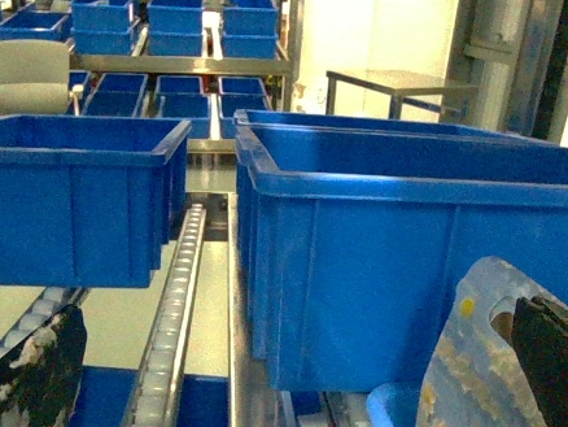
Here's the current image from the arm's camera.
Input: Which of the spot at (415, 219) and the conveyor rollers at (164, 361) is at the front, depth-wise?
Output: the spot at (415, 219)
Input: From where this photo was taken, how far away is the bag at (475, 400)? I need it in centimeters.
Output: 29.0cm
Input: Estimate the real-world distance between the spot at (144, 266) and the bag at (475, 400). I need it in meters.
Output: 0.439m
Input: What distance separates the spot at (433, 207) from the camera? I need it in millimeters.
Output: 373mm
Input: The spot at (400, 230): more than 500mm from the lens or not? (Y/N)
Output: N
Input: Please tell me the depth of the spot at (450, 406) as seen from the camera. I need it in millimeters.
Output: 309mm
